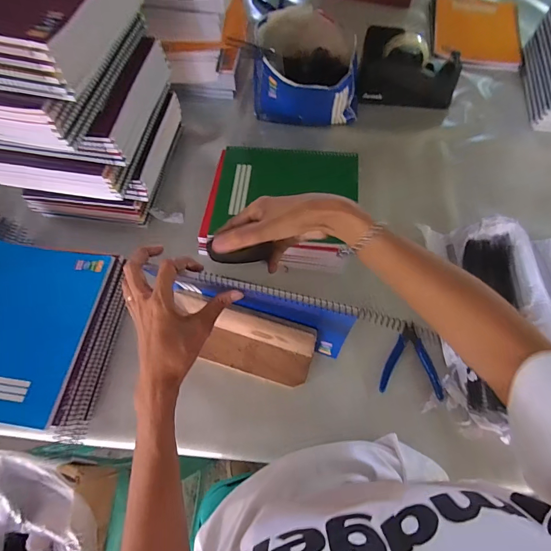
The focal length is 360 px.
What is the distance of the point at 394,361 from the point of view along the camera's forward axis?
0.535 metres

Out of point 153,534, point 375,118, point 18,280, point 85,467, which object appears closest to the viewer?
point 153,534

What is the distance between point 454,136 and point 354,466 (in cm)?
63.3

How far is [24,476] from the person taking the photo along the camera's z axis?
1.778 feet

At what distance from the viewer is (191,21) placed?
62.8 centimetres

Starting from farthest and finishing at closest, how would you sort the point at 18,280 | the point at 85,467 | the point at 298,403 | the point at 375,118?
the point at 375,118
the point at 85,467
the point at 18,280
the point at 298,403

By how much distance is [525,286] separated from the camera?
0.570m

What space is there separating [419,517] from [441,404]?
0.963 ft

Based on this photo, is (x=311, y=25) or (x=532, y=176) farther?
(x=311, y=25)

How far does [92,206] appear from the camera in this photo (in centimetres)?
60.7

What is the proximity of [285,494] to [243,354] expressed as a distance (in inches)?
8.24

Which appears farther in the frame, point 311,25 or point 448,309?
point 311,25

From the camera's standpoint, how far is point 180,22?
0.624 meters

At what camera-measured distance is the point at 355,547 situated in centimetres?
23.5

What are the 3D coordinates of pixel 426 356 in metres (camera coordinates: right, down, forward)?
(0.226, 0.122, 0.532)

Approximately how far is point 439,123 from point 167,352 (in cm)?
69.4

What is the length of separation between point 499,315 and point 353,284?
28.1 cm

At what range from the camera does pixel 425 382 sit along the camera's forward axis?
522 millimetres

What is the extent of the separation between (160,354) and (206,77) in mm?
583

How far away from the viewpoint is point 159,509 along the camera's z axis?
326 millimetres

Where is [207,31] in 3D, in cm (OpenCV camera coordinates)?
(-12.2, -43.8, 64.6)

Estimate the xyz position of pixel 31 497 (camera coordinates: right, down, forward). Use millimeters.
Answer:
(-354, 323, 537)
